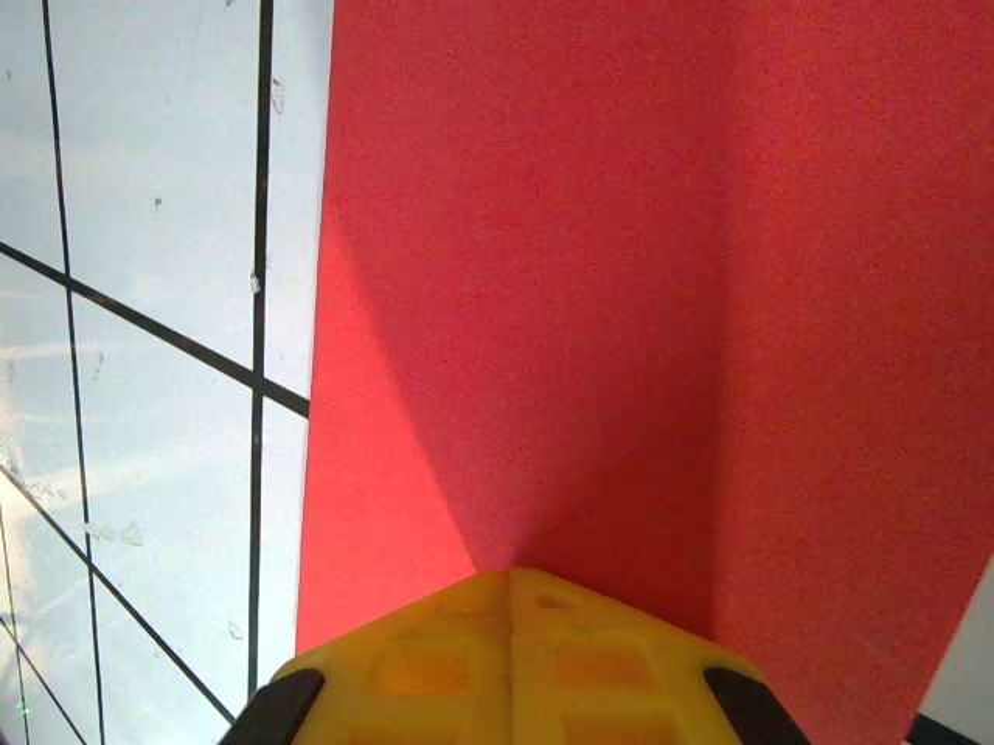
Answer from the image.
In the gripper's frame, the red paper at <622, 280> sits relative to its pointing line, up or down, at 5.0 centimeters up.
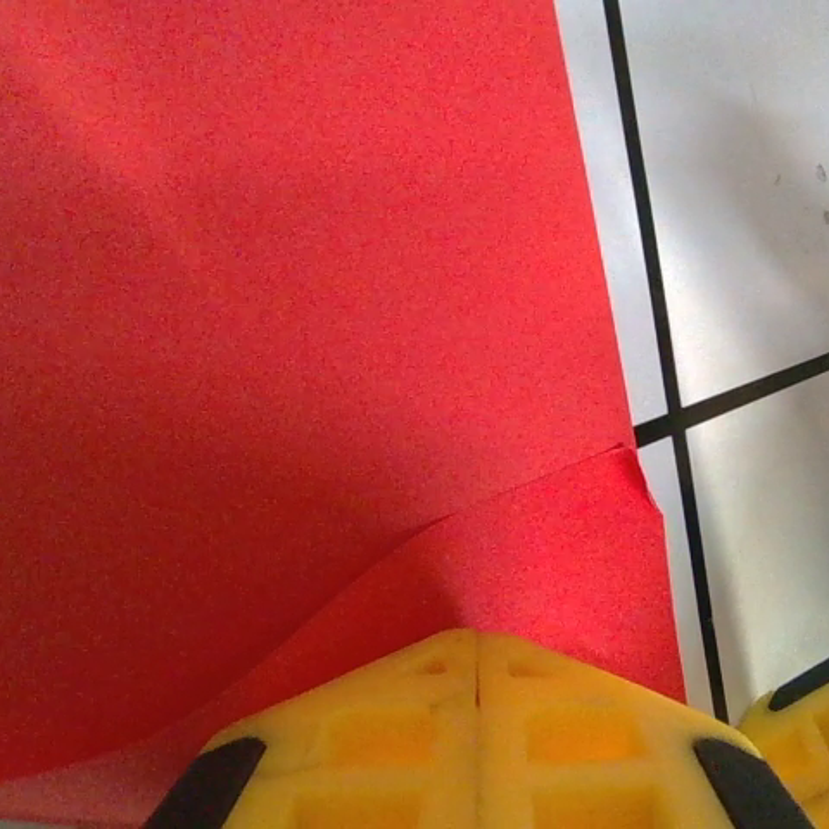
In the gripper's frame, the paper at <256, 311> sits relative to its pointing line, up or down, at 4.8 centimeters up.
